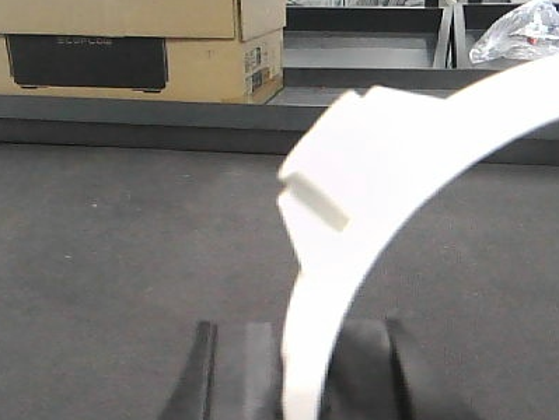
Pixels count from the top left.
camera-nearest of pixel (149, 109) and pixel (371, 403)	pixel (371, 403)
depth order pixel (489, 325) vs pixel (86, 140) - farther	pixel (86, 140)
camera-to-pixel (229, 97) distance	38 in
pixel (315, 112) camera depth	36 in
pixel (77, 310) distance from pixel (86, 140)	16 in
